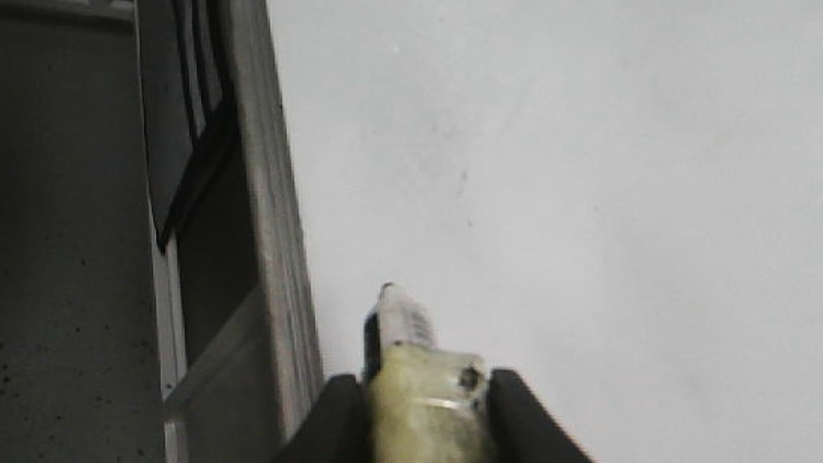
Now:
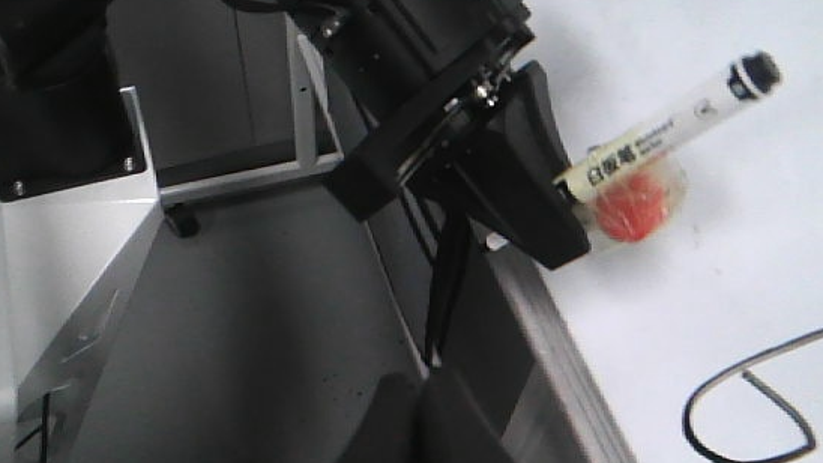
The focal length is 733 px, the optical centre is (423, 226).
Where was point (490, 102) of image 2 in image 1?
moved
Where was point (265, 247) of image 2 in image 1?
[19, 77]
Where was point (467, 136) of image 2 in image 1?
moved
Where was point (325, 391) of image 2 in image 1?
[43, 254]
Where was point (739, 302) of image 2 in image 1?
[479, 258]
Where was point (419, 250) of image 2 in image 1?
[186, 124]
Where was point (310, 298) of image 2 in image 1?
[57, 150]
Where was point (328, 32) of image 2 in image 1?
moved
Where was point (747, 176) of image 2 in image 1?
[527, 137]
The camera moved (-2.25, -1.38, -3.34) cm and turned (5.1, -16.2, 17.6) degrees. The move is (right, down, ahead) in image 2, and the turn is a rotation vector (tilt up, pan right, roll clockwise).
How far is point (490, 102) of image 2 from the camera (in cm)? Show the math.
Same point in image 1: it moved, so can't triangulate
Depth by eye: about 26.3 cm
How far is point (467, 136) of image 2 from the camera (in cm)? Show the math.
Same point in image 1: it moved, so can't triangulate
Depth by eye: about 27.0 cm
